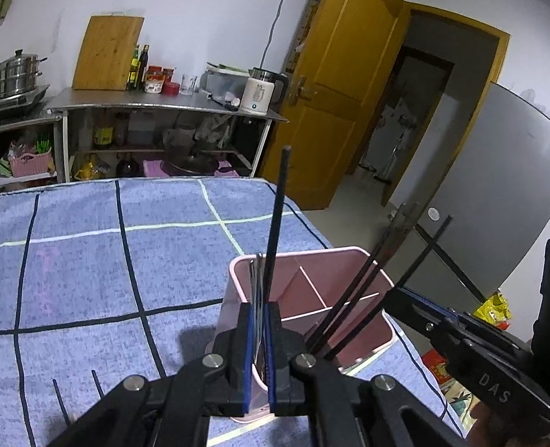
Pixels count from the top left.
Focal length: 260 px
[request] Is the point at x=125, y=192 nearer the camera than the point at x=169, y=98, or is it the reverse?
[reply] point at x=125, y=192
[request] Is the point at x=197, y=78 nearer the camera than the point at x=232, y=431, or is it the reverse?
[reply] point at x=232, y=431
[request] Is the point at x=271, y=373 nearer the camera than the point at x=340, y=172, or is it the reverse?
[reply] point at x=271, y=373
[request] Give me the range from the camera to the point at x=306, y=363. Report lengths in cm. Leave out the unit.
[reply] 7.3
